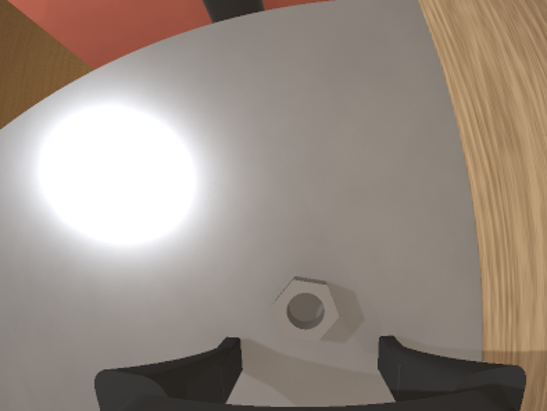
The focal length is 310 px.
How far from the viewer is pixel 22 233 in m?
0.166

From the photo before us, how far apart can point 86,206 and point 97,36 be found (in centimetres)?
47.6

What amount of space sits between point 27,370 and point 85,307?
97 millimetres

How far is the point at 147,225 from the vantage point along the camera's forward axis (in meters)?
0.153

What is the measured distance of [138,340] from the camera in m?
0.147

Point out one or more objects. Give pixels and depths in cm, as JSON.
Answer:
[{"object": "nut", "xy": [299, 325], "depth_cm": 12.9}]

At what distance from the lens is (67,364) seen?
152 mm

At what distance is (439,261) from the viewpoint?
0.434ft

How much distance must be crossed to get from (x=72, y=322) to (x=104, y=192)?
82mm

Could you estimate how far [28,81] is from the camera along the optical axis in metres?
1.168

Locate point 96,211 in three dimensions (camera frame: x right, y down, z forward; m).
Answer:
(-0.102, 0.001, 0.158)

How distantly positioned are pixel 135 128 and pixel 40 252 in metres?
0.103

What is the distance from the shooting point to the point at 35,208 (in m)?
0.166

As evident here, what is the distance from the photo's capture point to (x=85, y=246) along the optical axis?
0.516 ft

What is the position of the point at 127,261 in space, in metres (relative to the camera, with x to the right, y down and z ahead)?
(-0.080, 0.028, 0.152)
